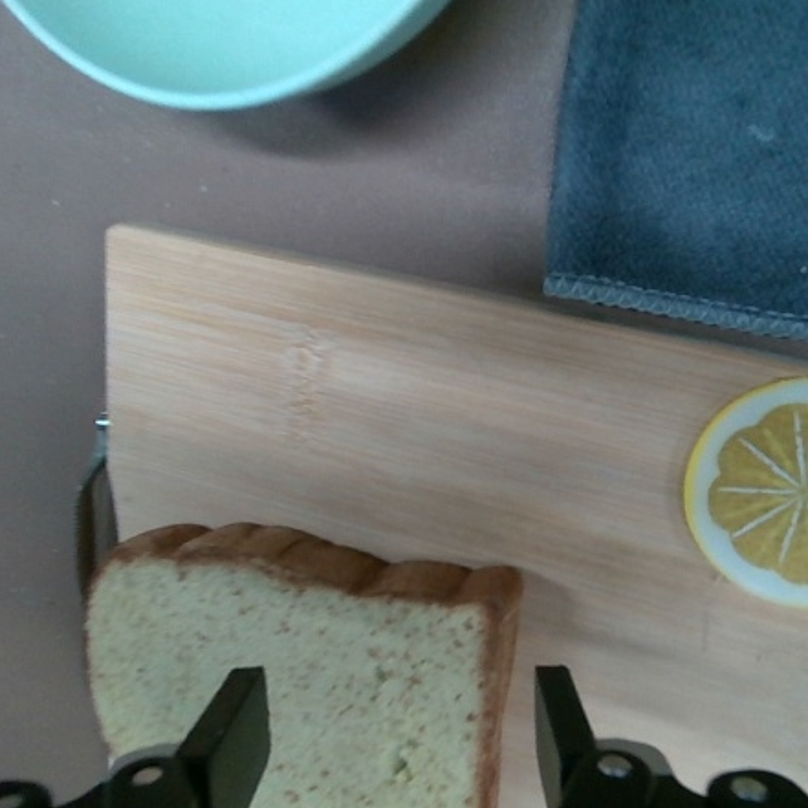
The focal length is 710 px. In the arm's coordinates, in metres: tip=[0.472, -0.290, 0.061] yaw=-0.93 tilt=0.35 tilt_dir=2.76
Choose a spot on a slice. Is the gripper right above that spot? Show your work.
Slice: at (383, 658)
Going straight down, the gripper lands at: (442, 621)
Error right in the image ≈ -0.019 m
Error up in the image ≈ -0.015 m
Image right, in the arm's axes = (cos(yaw), sin(yaw)) = (cos(-0.93), sin(-0.93)) = (0.598, -0.802)
Image up, in the arm's axes = (-sin(yaw), cos(yaw)) = (0.802, 0.598)
Move = error right · image right + error up · image up = -0.019 · (0.598, -0.802) + (-0.015) · (0.802, 0.598) = (-0.023, 0.006) m
New position = tip + move = (0.472, -0.290) + (-0.023, 0.006) = (0.449, -0.284) m
Length of the move = √((-0.023)² + 0.006²) = 0.024 m
Lined up (within 0.02 m)? 0.024 ≥ 0.02, so no
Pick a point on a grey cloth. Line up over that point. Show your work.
Grey cloth: at (786, 167)
Going straight down, the gripper lands at: (442, 621)
Error right in the image ≈ 0.075 m
Error up in the image ≈ 0.116 m
Image right, in the arm's axes = (cos(yaw), sin(yaw)) = (cos(-0.93), sin(-0.93)) = (0.598, -0.802)
Image up, in the arm's axes = (-sin(yaw), cos(yaw)) = (0.802, 0.598)
Move = error right · image right + error up · image up = 0.075 · (0.598, -0.802) + 0.116 · (0.802, 0.598) = (0.138, 0.009) m
New position = tip + move = (0.472, -0.290) + (0.138, 0.009) = (0.610, -0.281) m
Length of the move = √(0.138² + 0.009²) = 0.138 m
Already lined up (within 0.02 m)? 0.138 ≥ 0.02, so no
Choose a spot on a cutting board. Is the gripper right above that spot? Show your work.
Cutting board: at (400, 416)
Going straight down, the gripper lands at: (442, 621)
Error right in the image ≈ -0.017 m
Error up in the image ≈ 0.053 m
Image right, in the arm's axes = (cos(yaw), sin(yaw)) = (cos(-0.93), sin(-0.93)) = (0.598, -0.802)
Image up, in the arm's axes = (-sin(yaw), cos(yaw)) = (0.802, 0.598)
Move = error right · image right + error up · image up = -0.017 · (0.598, -0.802) + 0.053 · (0.802, 0.598) = (0.032, 0.045) m
New position = tip + move = (0.472, -0.290) + (0.032, 0.045) = (0.504, -0.245) m
Length of the move = √(0.032² + 0.045²) = 0.055 m
Lined up (within 0.02 m)? 0.055 ≥ 0.02, so no
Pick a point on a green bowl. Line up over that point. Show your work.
Green bowl: at (176, 50)
Going straight down, the gripper lands at: (442, 621)
Error right in the image ≈ -0.061 m
Error up in the image ≈ 0.144 m
Image right, in the arm's axes = (cos(yaw), sin(yaw)) = (cos(-0.93), sin(-0.93)) = (0.598, -0.802)
Image up, in the arm's axes = (-sin(yaw), cos(yaw)) = (0.802, 0.598)
Move = error right · image right + error up · image up = -0.061 · (0.598, -0.802) + 0.144 · (0.802, 0.598) = (0.079, 0.135) m
New position = tip + move = (0.472, -0.290) + (0.079, 0.135) = (0.551, -0.155) m
Length of the move = √(0.079² + 0.135²) = 0.156 m
Already lined up (within 0.02 m)? 0.156 ≥ 0.02, so no
